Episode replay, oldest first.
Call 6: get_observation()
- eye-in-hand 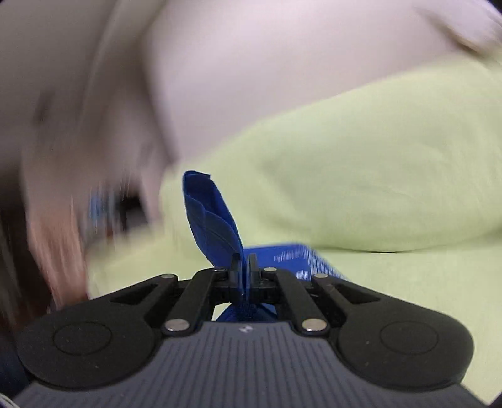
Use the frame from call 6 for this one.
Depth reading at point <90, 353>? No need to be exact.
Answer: 4 centimetres
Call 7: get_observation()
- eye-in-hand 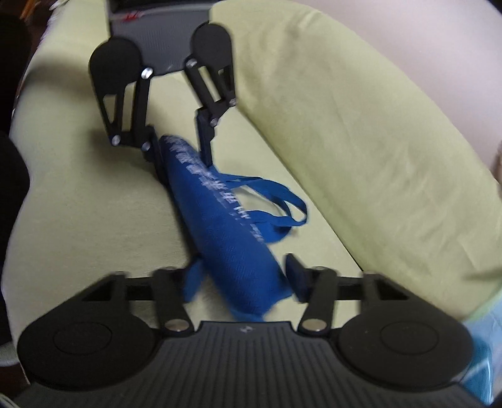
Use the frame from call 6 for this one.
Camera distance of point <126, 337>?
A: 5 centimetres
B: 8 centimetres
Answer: A
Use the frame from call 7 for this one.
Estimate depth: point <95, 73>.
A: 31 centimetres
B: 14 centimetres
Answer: B
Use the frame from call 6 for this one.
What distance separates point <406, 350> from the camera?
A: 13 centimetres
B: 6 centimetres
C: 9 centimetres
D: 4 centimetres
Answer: D
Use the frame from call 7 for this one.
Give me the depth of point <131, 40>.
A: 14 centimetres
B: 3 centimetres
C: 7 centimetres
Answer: A
